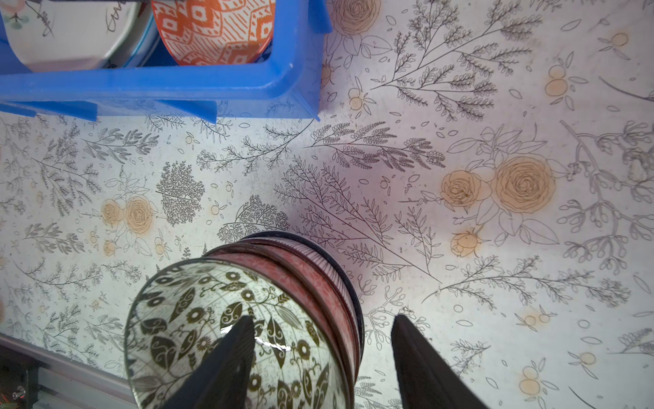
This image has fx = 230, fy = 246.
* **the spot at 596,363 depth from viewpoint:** 160 mm.
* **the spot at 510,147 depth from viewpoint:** 168 mm.
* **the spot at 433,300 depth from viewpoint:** 184 mm.
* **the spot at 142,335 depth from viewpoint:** 122 mm.
